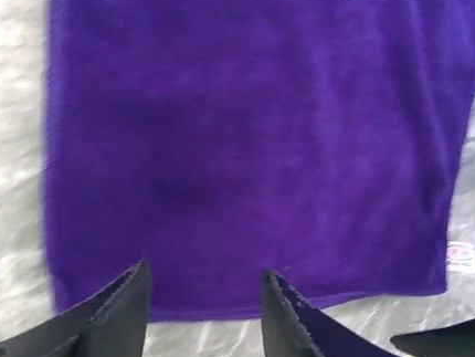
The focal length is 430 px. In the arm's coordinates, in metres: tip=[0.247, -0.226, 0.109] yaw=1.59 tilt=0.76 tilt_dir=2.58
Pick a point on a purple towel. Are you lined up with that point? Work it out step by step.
Purple towel: pixel (261, 112)
Spot straight below the gripper: (130, 216)
Offset right in the picture ≈ 0.074 m
Offset up in the picture ≈ 0.055 m
Picture right, in the arm's axes = (cos(yaw), sin(yaw)) = (cos(1.59), sin(1.59)) = (-0.019, 1.000)
Picture up, in the arm's axes = (-sin(yaw), cos(yaw)) = (-1.000, -0.019)
Move = offset right × picture right + offset up × picture up = 0.074 × (-0.019, 1.000) + 0.055 × (-1.000, -0.019) = (-0.056, 0.073) m
New position = tip + move = (0.247, -0.226) + (-0.056, 0.073) = (0.191, -0.153) m
Distance to move = √((-0.056)² + 0.073²) = 0.092 m
Lined up (within 0.02 m)? 0.092 ≥ 0.02, so no
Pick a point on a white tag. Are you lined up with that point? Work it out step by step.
White tag: pixel (462, 255)
Spot straight below the gripper: (130, 216)
Offset right in the picture ≈ 0.289 m
Offset up in the picture ≈ -0.066 m
Picture right, in the arm's axes = (cos(yaw), sin(yaw)) = (cos(1.59), sin(1.59)) = (-0.019, 1.000)
Picture up, in the arm's axes = (-sin(yaw), cos(yaw)) = (-1.000, -0.019)
Move = offset right × picture right + offset up × picture up = 0.289 × (-0.019, 1.000) + (-0.066) × (-1.000, -0.019) = (0.061, 0.290) m
New position = tip + move = (0.247, -0.226) + (0.061, 0.290) = (0.308, 0.064) m
Distance to move = √(0.061² + 0.290²) = 0.296 m
Lined up (within 0.02 m)? 0.296 ≥ 0.02, so no
